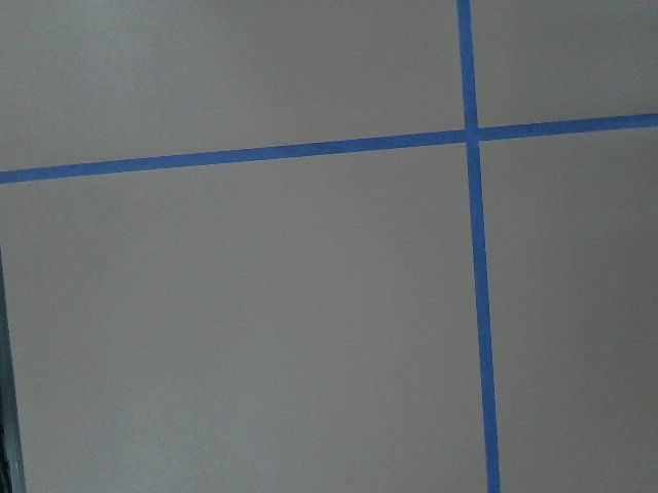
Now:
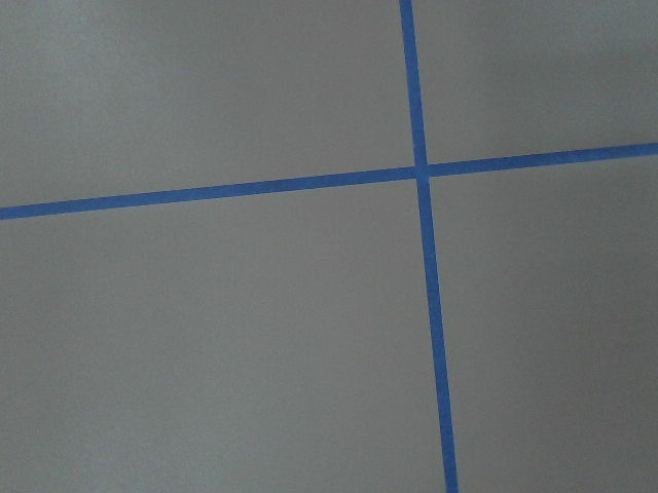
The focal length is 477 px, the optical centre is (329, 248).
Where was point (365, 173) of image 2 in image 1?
[413, 136]
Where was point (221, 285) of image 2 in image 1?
[263, 248]
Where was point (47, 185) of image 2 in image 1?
[90, 145]
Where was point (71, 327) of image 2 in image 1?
[114, 287]
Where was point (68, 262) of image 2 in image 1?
[111, 223]
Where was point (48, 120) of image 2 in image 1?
[91, 79]
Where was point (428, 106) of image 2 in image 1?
[481, 66]
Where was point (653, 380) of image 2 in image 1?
out of view
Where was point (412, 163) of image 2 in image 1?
[462, 126]
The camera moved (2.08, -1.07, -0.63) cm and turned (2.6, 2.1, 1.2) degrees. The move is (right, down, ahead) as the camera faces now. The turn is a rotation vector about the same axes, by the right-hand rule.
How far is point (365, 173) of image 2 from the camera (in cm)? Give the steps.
Same point in image 1: (413, 136)
Lens distortion: small
Corrected for the turn = (413, 136) rotated by (-2.6, -2.1, -1.2) degrees = (392, 158)
Parallax in x = 392 - 365 = 27 px
Pixels from centre = 392 - 329 = 63 px
Depth = (focal length · move right - pixels from centre · move ahead) / parallax = (477 · 2.08 - 63 · (-0.63)) / 27 = (992.16 - (-39.69)) / 27 = 1031.85 / 27 = 38.2 cm
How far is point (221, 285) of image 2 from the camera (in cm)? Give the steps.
Same point in image 1: (263, 248)
Lens distortion: small
Corrected for the turn = (263, 248) rotated by (-2.6, -2.1, -1.2) degrees = (245, 271)
Parallax in x = 245 - 221 = 24 px
Pixels from centre = 245 - 329 = -84 px
Depth = (focal length · move right - pixels from centre · move ahead) / parallax = (477 · 2.08 - (-84) · (-0.63)) / 24 = (992.16 - 52.92) / 24 = 939.24 / 24 = 39.1 cm
